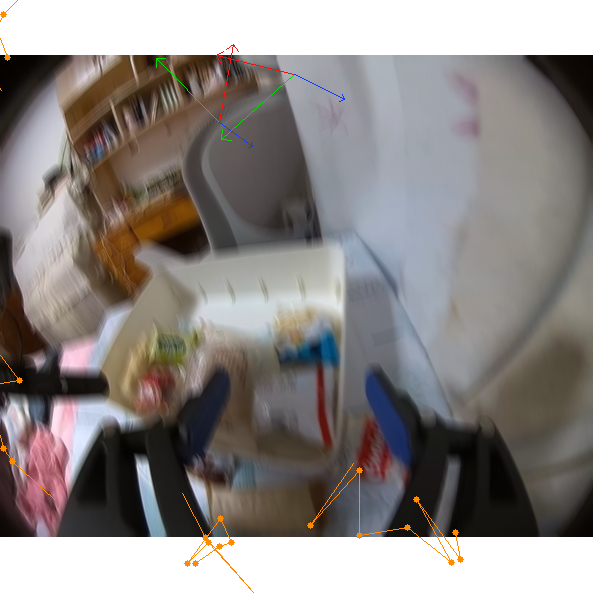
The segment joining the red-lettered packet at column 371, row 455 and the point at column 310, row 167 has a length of 0.449 meters.
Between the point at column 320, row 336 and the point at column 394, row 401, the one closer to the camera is the point at column 394, row 401.
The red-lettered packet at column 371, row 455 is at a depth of 0.173 meters.
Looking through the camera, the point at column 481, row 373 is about 0.128 meters away.
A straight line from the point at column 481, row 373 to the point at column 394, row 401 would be 0.111 meters long.
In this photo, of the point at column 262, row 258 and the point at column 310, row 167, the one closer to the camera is the point at column 262, row 258.
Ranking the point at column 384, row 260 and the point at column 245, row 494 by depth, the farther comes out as the point at column 384, row 260.
